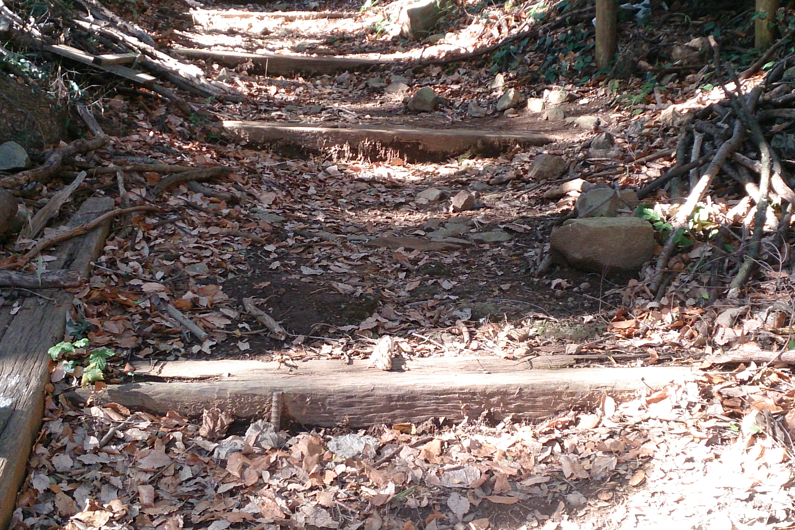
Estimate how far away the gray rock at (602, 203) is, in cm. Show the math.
Edge pixels: (575, 204), (624, 201)
True size ≈ 28.4 cm
Size in pixels = √((624 - 575)² + (204 - 201)²) = 49 px
Focal length ≈ 740 px
Distance from the camera = focal length · true size / size in pixels = 740 · 28.4 / 49 = 428.9 cm
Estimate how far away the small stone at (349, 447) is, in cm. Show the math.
Edge pixels: (327, 446), (377, 445)
True size ≈ 19.5 cm
Size in pixels = √((377 - 327)² + (446 - 445)²) = 50 px
Distance from the camera = focal length · true size / size in pixels = 740 · 19.5 / 50 = 288.6 cm
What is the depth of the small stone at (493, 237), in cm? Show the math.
Edge pixels: (470, 240), (511, 234)
True size ≈ 25.7 cm
Size in pixels = √((511 - 470)² + (240 - 234)²) = 41 px
Distance from the camera = focal length · true size / size in pixels = 740 · 25.7 / 41 = 463.9 cm
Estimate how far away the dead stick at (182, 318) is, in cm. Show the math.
Edge pixels: (150, 296), (207, 338)
True size ≈ 32.9 cm
Size in pixels = √((207 - 150)² + (338 - 296)²) = 71 px
Distance from the camera = focal length · true size / size in pixels = 740 · 32.9 / 71 = 342.9 cm
